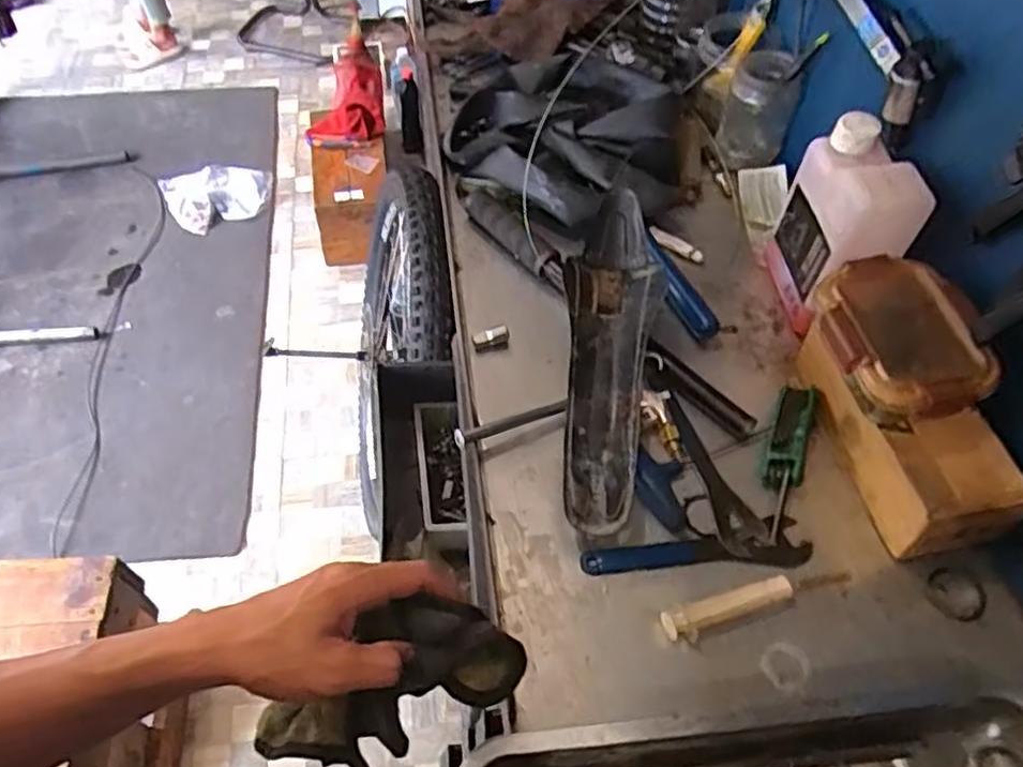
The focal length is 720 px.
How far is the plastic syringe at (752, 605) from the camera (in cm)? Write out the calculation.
Endpoints: (669, 640), (844, 573)
Actual size ~ 15.5 cm
Apparent size = sqrt((844 - 669)**2 + (640 - 573)**2) = 187 px
Depth = focal length * actual size / apparent size = 720 * 15.5 / 187 = 59.7 cm
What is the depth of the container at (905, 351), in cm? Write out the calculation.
Endpoints: (862, 259), (954, 413)
Actual size ~ 14.9 cm
Apparent size = sqrt((954 - 862)**2 + (413 - 259)**2) = 179 px
Depth = focal length * actual size / apparent size = 720 * 14.9 / 179 = 59.9 cm
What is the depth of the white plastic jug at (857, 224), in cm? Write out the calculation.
Endpoints: (770, 277), (913, 164)
Actual size ~ 17.5 cm
Apparent size = sqrt((913 - 770)**2 + (277 - 164)**2) = 182 px
Depth = focal length * actual size / apparent size = 720 * 17.5 / 182 = 69.2 cm
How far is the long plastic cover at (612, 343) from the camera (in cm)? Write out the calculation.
Endpoints: (612, 190), (612, 535)
Actual size ~ 33.1 cm
Apparent size = 535 - 190 = 345 px
Depth = focal length * actual size / apparent size = 720 * 33.1 / 345 = 69.1 cm
